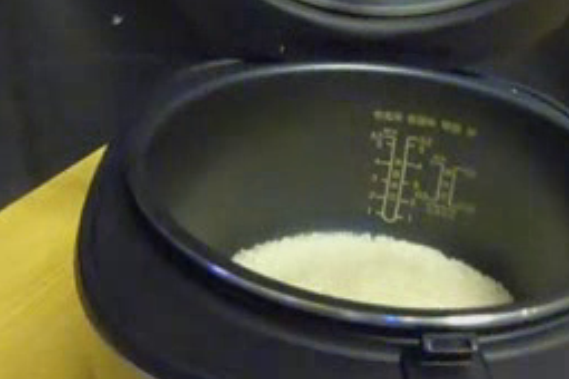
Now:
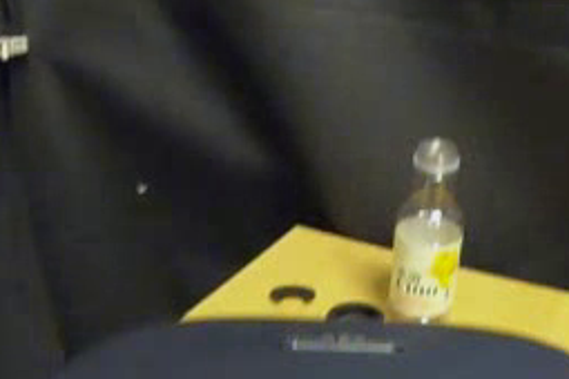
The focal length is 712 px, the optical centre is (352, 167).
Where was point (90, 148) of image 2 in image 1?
out of view
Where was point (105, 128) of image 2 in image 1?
out of view
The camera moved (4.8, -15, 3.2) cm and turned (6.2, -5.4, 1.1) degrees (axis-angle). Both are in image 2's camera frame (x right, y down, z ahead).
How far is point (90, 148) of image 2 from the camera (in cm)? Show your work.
Match in image 1: out of view, so can't triangulate
Depth ≈ 91.5 cm
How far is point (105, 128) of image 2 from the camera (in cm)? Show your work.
Match in image 1: out of view, so can't triangulate
Depth ≈ 90.5 cm
